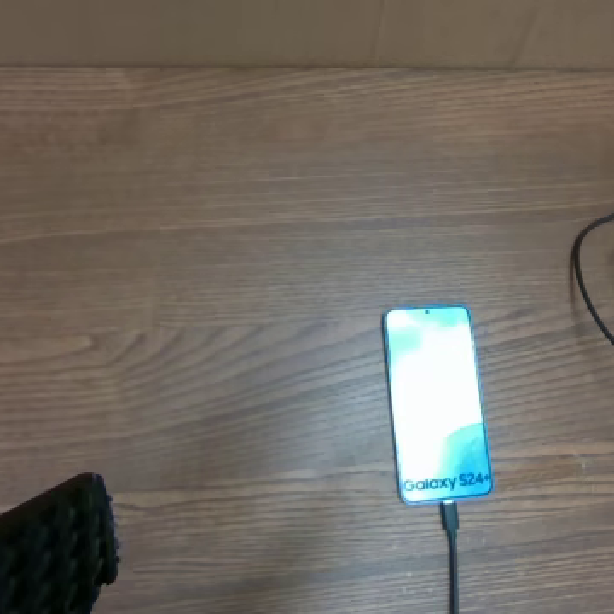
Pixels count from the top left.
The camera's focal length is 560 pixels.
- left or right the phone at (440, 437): right
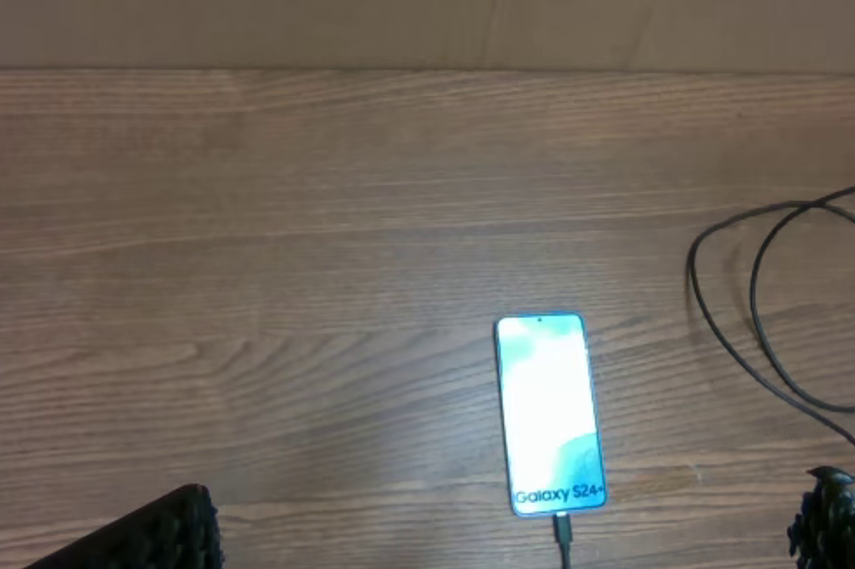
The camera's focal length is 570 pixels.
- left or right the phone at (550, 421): right
